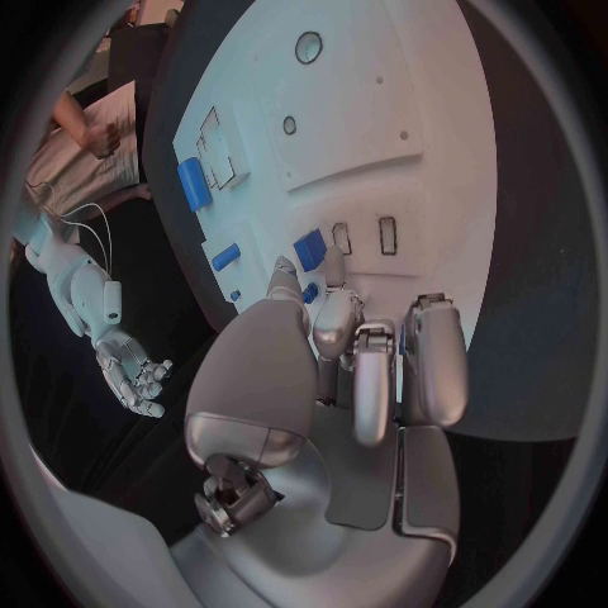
(1) Distance, the spot at (430,161) to the small blue block seen at (310,247) in centimeters? Answer in JSON.
Solution: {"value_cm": 10.0}
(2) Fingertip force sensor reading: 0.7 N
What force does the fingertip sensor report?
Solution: 0.7 N
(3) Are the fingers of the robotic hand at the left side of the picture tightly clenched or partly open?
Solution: Partly open
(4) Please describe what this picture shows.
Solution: A grey robotic hand reaches towards blue pieces on a white table with outlined shapes, while another robotic hand and part of a person are visible at the left.
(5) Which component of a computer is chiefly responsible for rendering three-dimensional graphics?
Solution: The graphics processing unit (GPU)
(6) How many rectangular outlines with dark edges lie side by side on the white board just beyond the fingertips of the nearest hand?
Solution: There are two such rectangular outlines.
